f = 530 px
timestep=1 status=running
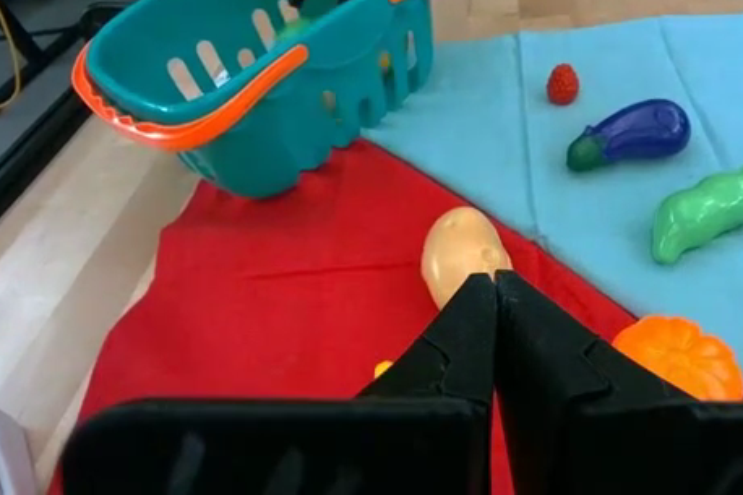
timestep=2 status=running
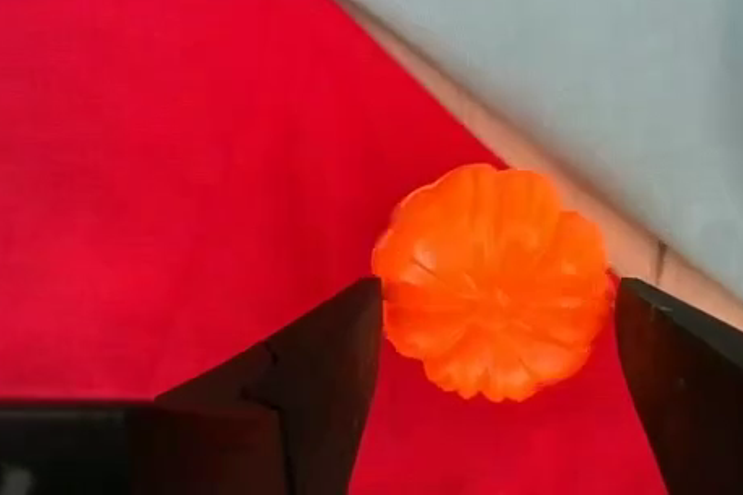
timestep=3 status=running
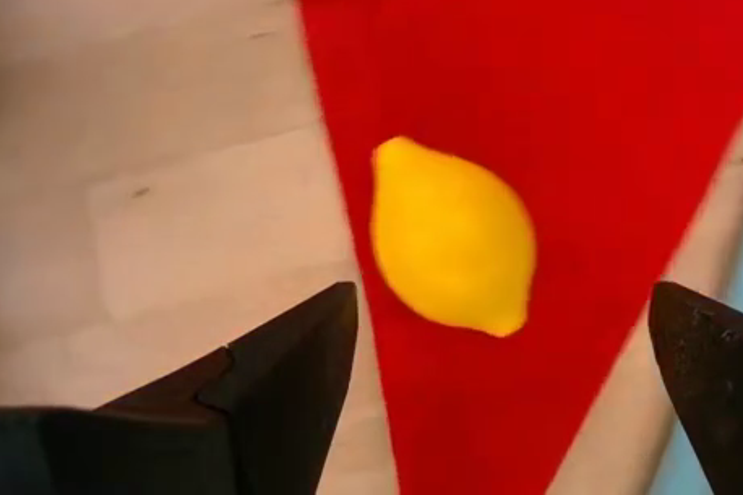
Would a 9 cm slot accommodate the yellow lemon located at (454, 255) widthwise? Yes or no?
yes

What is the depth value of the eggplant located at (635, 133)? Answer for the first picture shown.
about 30.5 cm

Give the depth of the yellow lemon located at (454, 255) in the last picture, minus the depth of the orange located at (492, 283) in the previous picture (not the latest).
3.3 cm

